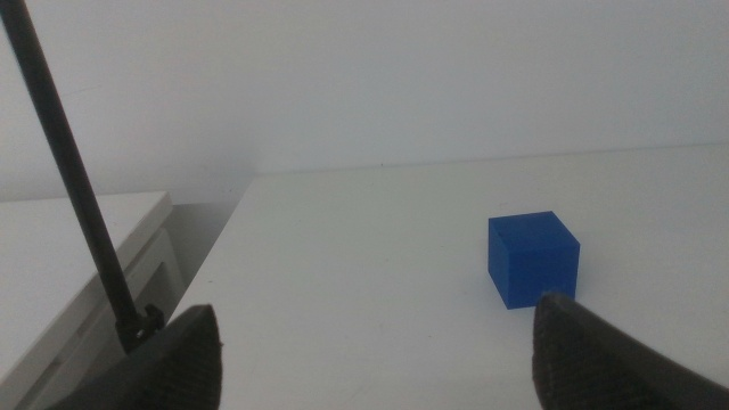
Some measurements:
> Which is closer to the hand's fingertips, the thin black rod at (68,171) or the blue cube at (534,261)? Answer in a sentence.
Measured against the thin black rod at (68,171) and the blue cube at (534,261), the gripper tips sit closer to the blue cube.
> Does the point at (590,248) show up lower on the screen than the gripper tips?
No.
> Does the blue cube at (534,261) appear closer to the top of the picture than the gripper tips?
Yes.
